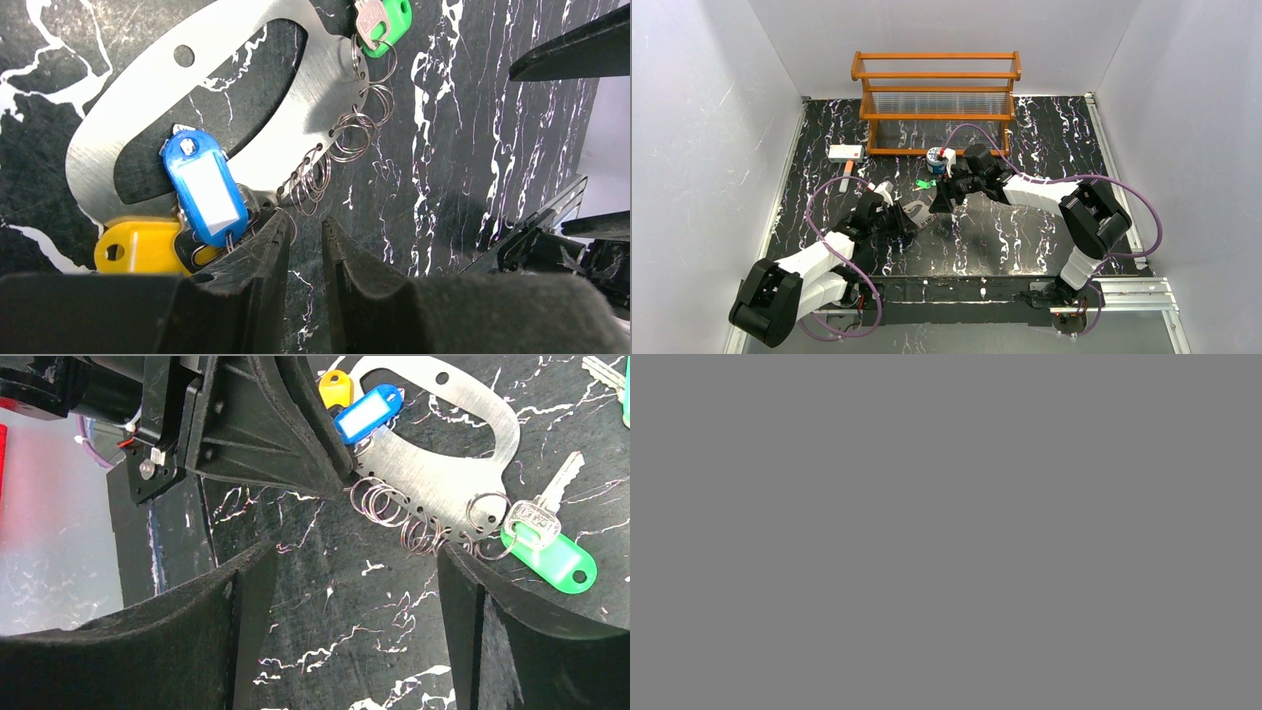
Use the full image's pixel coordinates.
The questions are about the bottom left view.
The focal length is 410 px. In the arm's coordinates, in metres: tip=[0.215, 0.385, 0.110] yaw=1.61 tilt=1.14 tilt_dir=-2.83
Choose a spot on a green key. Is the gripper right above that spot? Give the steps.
Green key: pixel (553, 559)
Spot straight below the gripper: (444, 561)
Error right in the image ≈ 0.057 m
Error up in the image ≈ -0.002 m
Image right, in the arm's axes = (cos(yaw), sin(yaw)) = (cos(1.61), sin(1.61)) = (-0.039, 0.999)
Image up, in the arm's axes = (-sin(yaw), cos(yaw)) = (-0.999, -0.039)
Move = error right × image right + error up × image up = 0.057 × (-0.039, 0.999) + (-0.002) × (-0.999, -0.039) = (0.000, 0.057) m
Target = tip + move = (0.215, 0.385) + (0.000, 0.057) = (0.215, 0.442) m
Length of the move = √(0.000² + 0.057²) = 0.057 m
Lined up (within 0.02 m)? 0.057 ≥ 0.02, so no
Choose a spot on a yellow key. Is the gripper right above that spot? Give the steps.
Yellow key: pixel (336, 388)
Spot straight below the gripper: (444, 561)
Error right in the image ≈ -0.065 m
Error up in the image ≈ 0.114 m
Image right, in the arm's axes = (cos(yaw), sin(yaw)) = (cos(1.61), sin(1.61)) = (-0.039, 0.999)
Image up, in the arm's axes = (-sin(yaw), cos(yaw)) = (-0.999, -0.039)
Move = error right × image right + error up × image up = -0.065 × (-0.039, 0.999) + 0.114 × (-0.999, -0.039) = (-0.111, -0.069) m
Target = tip + move = (0.215, 0.385) + (-0.111, -0.069) = (0.104, 0.316) m
Length of the move = √((-0.111)² + (-0.069)²) = 0.131 m
Lined up (within 0.02 m)? 0.131 ≥ 0.02, so no
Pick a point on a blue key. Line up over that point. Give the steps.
Blue key: pixel (368, 413)
Spot straight below the gripper: (444, 561)
Error right in the image ≈ -0.040 m
Error up in the image ≈ 0.090 m
Image right, in the arm's axes = (cos(yaw), sin(yaw)) = (cos(1.61), sin(1.61)) = (-0.039, 0.999)
Image up, in the arm's axes = (-sin(yaw), cos(yaw)) = (-0.999, -0.039)
Move = error right × image right + error up × image up = -0.040 × (-0.039, 0.999) + 0.090 × (-0.999, -0.039) = (-0.088, -0.043) m
Target = tip + move = (0.215, 0.385) + (-0.088, -0.043) = (0.127, 0.342) m
Length of the move = √((-0.088)² + (-0.043)²) = 0.098 m
Lined up to begin with (within 0.02 m)? 0.098 ≥ 0.02, so no
